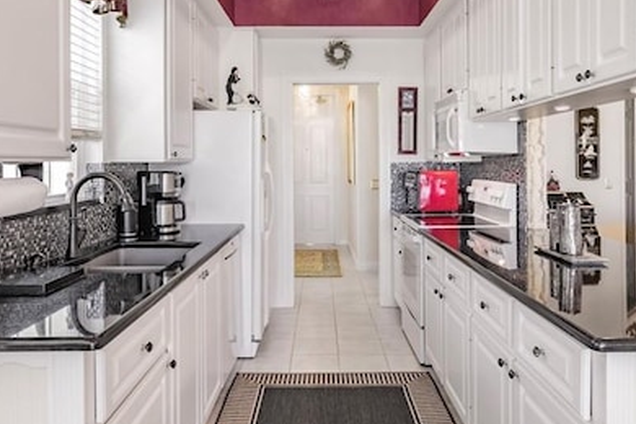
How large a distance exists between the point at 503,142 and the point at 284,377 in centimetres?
206

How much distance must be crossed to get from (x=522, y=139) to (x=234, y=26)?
98.0 inches

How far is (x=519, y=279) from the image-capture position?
6.52 feet

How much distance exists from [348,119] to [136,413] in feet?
22.8

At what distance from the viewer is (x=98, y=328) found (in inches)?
58.2

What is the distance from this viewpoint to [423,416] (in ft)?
9.77

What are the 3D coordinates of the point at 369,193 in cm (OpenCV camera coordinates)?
(62, -24, 682)

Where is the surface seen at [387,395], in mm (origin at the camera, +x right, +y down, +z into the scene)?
(391, 1022, 3250)

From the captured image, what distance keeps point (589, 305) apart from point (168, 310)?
1409mm

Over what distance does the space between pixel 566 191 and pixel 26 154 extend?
3.29 metres

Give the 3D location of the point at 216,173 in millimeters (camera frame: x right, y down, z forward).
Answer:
(-691, -266, 3848)

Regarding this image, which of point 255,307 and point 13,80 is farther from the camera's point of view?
point 255,307

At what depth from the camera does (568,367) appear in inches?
59.9

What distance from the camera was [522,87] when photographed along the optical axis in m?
2.67

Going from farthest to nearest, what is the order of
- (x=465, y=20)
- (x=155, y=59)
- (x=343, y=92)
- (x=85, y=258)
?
(x=343, y=92) → (x=465, y=20) → (x=155, y=59) → (x=85, y=258)

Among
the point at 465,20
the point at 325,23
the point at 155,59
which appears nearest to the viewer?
the point at 155,59

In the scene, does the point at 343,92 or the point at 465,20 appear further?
the point at 343,92

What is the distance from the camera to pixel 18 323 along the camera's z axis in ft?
5.00

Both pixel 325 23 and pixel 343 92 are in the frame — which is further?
pixel 343 92

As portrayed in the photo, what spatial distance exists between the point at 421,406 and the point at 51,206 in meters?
2.11

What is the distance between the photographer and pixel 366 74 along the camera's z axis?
509cm

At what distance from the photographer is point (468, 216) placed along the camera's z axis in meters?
4.40

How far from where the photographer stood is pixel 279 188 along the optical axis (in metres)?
5.15
